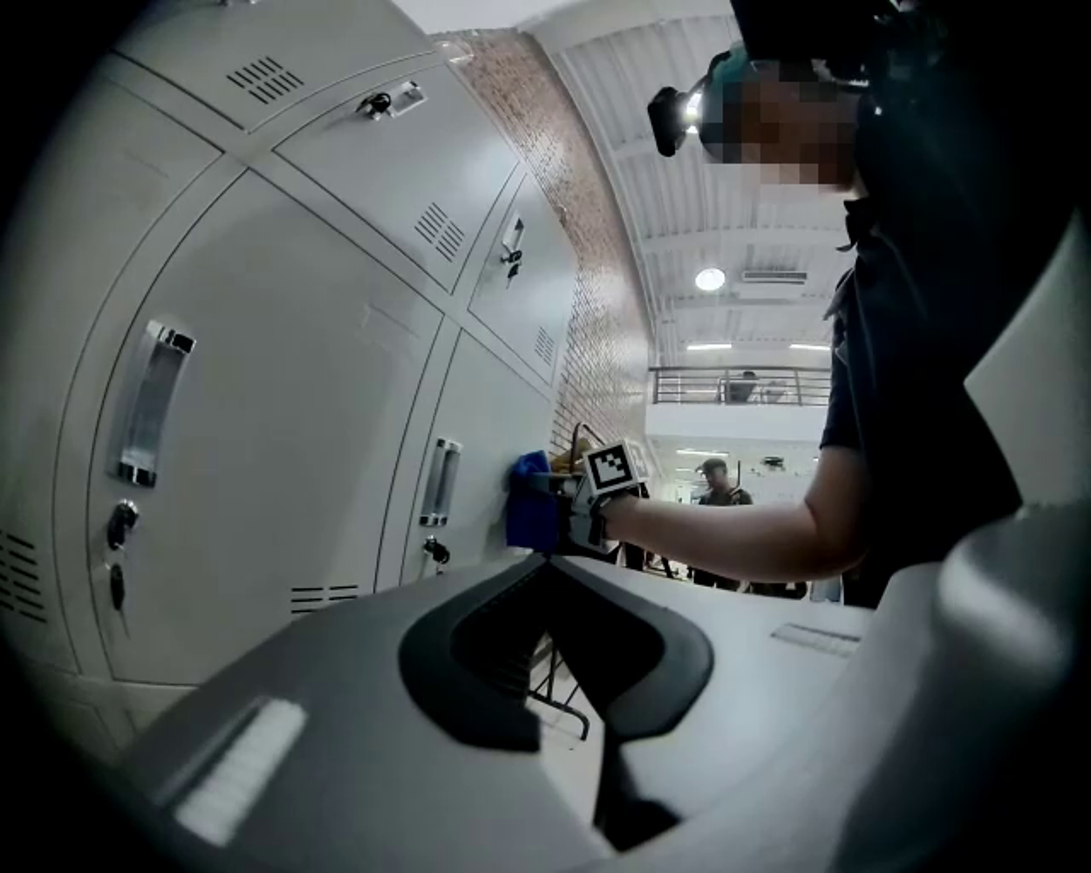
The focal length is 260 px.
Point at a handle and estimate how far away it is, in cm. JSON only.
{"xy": [440, 483], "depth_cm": 29.8}
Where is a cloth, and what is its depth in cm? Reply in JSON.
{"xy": [531, 507], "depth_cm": 43.1}
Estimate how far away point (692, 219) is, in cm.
309.1
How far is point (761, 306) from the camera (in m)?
3.760
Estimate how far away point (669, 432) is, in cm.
480.8
